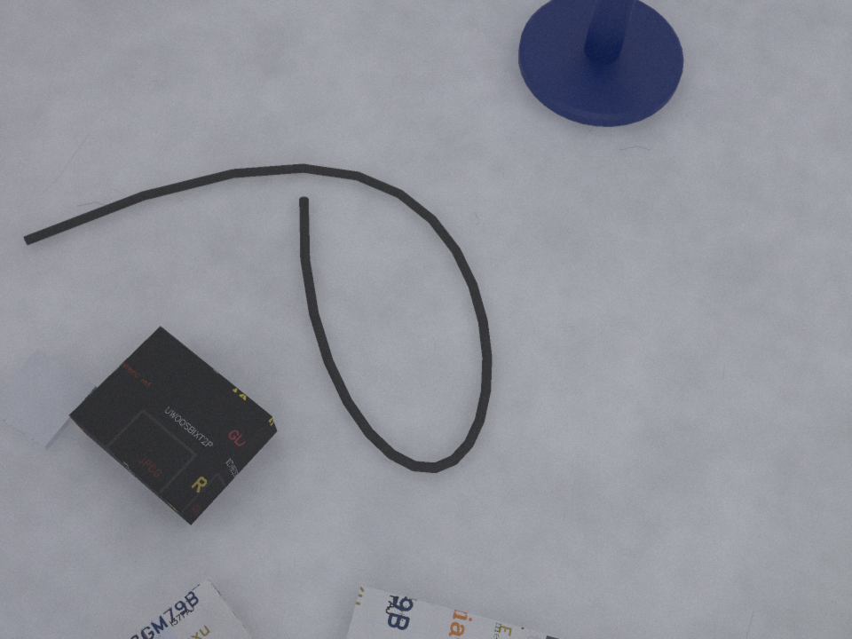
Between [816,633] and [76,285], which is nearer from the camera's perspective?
[816,633]

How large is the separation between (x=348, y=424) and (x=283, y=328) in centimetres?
7.9

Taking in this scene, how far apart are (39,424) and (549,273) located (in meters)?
0.34

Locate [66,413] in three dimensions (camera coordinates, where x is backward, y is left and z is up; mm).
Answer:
(-613, 222, -58)

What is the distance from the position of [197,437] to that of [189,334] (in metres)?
0.09

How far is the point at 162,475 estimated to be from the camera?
573 millimetres

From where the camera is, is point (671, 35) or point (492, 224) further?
point (671, 35)

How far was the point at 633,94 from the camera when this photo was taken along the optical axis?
2.349ft

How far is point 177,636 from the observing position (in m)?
0.53

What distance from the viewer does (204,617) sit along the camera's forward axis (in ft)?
1.77

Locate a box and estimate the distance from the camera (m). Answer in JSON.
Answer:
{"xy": [175, 423], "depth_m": 0.586}

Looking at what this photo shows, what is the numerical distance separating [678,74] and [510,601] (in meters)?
0.40

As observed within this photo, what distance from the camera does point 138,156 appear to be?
0.70 m

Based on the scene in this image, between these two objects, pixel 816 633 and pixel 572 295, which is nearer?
pixel 816 633

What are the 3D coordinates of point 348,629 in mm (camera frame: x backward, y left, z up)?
(-567, 44, -177)

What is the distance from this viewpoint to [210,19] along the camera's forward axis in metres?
0.76

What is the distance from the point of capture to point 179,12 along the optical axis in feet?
2.49

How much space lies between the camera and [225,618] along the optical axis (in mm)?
539
